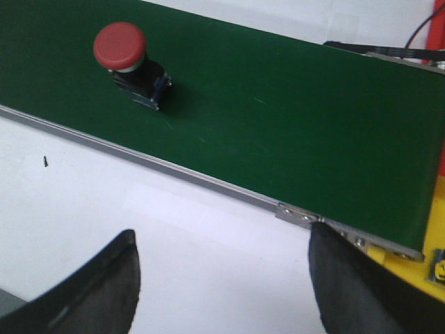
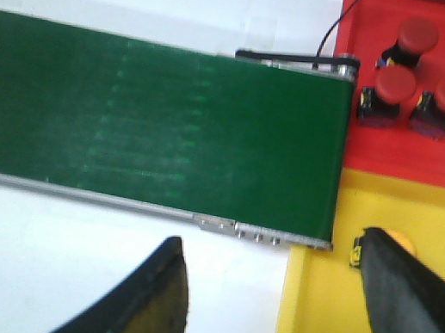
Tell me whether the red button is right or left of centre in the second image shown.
Right
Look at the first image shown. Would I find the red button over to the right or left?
Left
